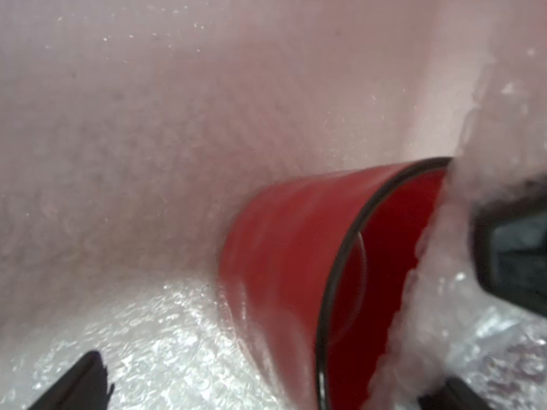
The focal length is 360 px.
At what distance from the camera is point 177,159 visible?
0.484 feet

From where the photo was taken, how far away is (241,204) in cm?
16.2

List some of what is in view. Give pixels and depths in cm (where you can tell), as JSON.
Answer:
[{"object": "red mug", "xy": [274, 266]}, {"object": "bubble wrap", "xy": [52, 79], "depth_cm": 12.4}]

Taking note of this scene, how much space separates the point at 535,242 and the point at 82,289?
139mm

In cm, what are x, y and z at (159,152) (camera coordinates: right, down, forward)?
(-4.7, -2.0, 14.4)

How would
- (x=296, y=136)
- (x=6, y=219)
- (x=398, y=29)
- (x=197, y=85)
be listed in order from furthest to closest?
(x=398, y=29) > (x=296, y=136) > (x=197, y=85) > (x=6, y=219)

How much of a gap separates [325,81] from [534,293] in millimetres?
129

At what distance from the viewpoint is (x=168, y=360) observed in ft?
0.494

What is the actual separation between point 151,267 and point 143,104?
6.2 cm

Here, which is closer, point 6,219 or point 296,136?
point 6,219

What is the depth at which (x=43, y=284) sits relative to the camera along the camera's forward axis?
5.04 inches

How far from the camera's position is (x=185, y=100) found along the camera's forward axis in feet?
0.483

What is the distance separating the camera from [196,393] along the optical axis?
0.514 ft

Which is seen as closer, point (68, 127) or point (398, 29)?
point (68, 127)

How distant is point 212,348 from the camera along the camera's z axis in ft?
0.522

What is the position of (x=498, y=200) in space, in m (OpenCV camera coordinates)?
(0.048, -0.001, 0.080)

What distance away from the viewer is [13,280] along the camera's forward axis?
0.406 feet

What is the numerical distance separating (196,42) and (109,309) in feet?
0.355
